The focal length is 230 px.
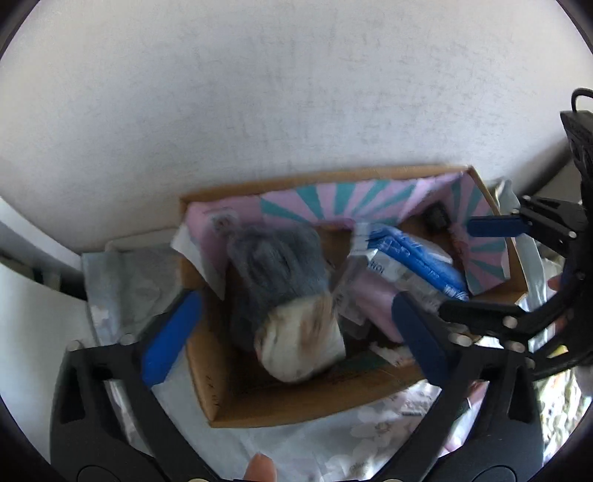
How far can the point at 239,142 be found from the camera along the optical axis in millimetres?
147

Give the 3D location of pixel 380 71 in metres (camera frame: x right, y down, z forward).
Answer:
(0.053, -0.104, 0.112)

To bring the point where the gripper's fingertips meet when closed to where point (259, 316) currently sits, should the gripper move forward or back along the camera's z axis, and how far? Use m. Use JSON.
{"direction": "forward", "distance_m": 0.043}

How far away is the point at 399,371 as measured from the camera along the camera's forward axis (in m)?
0.138

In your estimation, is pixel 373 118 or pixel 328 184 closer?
pixel 373 118

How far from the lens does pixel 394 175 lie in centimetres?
19.3

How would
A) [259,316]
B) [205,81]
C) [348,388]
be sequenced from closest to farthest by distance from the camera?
[205,81] → [348,388] → [259,316]

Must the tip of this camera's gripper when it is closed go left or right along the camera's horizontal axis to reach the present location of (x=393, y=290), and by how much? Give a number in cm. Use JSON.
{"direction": "right", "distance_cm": 8.2}

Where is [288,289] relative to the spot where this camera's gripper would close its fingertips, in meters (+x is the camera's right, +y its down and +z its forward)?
(-0.006, 0.006, 0.036)

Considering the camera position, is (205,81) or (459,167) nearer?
(205,81)

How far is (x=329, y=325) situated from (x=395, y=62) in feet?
0.612

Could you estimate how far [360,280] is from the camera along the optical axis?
0.640 feet

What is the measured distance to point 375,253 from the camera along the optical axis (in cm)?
18.0

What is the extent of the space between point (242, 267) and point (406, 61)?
0.189m

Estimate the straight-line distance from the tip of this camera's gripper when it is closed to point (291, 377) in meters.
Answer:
0.074

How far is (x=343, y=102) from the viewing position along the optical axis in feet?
0.436

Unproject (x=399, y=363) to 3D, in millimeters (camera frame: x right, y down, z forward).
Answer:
(84, 106, 151)

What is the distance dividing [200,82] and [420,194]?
0.235m

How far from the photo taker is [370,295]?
0.617 feet

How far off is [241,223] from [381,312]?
147mm

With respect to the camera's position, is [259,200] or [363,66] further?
[259,200]

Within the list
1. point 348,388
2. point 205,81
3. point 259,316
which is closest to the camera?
point 205,81

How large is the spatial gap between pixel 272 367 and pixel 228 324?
0.070m

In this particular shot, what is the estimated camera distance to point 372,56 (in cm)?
10.2

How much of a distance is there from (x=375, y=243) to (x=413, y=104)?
0.118 meters

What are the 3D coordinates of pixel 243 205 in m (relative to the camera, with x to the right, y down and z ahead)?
(-0.044, -0.023, 0.183)

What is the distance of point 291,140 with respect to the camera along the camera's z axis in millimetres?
156
